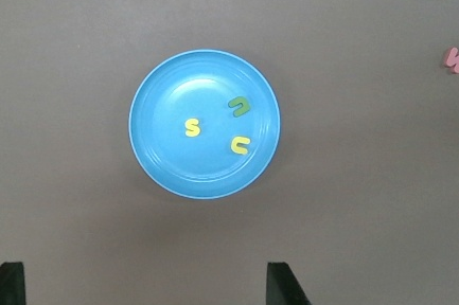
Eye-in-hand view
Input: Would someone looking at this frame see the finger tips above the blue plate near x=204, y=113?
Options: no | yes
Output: no
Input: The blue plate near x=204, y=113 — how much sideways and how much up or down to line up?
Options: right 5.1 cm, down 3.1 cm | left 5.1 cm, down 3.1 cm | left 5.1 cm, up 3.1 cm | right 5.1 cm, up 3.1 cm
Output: right 5.1 cm, up 3.1 cm
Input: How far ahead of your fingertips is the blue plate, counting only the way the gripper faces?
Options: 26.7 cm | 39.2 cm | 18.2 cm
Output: 39.2 cm
